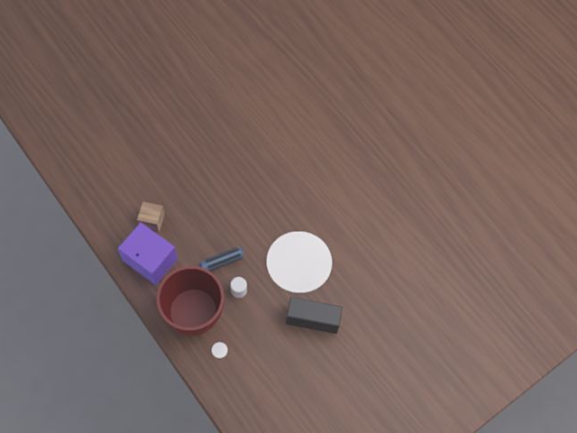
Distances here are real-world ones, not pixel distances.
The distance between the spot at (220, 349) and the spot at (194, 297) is 3 inches.
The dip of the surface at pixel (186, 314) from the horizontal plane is 0°.
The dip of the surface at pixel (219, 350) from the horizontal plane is 0°.
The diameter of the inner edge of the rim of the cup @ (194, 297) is 3 inches.
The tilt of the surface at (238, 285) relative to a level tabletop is 2°.
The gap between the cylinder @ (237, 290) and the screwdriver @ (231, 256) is 1 inch.
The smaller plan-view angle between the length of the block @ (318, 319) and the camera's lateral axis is 10°.
